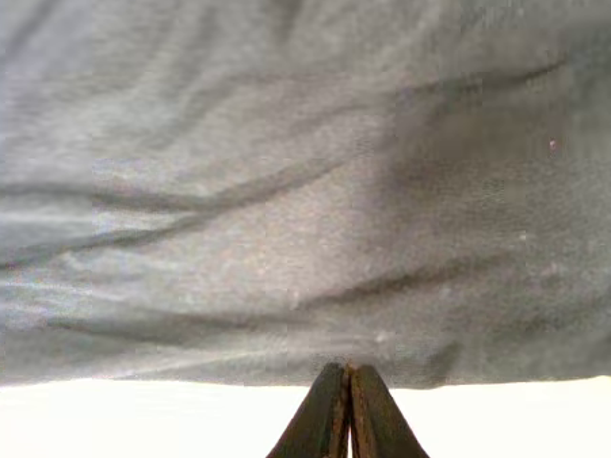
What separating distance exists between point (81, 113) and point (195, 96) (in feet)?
0.154

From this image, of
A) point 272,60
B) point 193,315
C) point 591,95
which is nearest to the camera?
point 591,95

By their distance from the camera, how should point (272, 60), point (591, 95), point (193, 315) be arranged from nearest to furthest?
point (591, 95) → point (272, 60) → point (193, 315)

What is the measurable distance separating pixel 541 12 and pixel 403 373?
0.128 meters

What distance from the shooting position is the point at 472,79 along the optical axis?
0.423ft

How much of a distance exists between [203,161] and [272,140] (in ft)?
0.091

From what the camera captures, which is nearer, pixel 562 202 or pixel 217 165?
pixel 562 202

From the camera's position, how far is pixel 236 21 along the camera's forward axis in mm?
145

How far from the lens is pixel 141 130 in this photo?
166mm

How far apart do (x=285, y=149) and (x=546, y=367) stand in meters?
0.120

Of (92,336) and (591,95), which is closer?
(591,95)

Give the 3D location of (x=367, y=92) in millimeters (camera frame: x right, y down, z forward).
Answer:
(20, -44, 139)

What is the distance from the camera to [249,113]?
0.152 metres

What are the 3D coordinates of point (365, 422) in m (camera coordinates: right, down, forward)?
(0.009, 0.029, 0.065)

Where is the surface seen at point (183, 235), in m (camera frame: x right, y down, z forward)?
(-0.046, 0.002, 0.173)

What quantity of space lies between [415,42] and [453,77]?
16mm

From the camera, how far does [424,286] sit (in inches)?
5.99

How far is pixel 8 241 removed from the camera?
0.649 ft

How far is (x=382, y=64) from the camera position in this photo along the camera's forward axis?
0.445 ft

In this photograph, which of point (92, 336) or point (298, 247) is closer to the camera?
point (298, 247)

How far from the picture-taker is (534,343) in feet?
0.480

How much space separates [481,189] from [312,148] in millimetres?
58

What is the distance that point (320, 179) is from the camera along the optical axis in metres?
0.152
